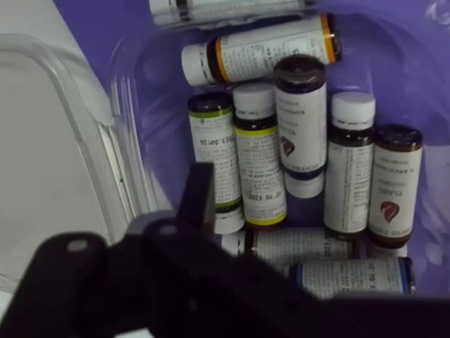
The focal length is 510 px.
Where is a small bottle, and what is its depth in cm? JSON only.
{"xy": [211, 103], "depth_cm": 26.5}
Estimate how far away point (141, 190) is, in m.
0.312
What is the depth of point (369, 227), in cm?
27.8
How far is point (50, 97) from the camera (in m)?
0.298
